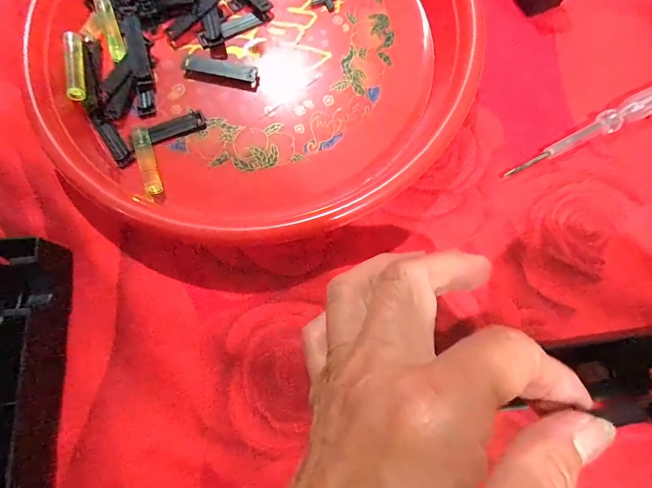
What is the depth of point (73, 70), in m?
0.23
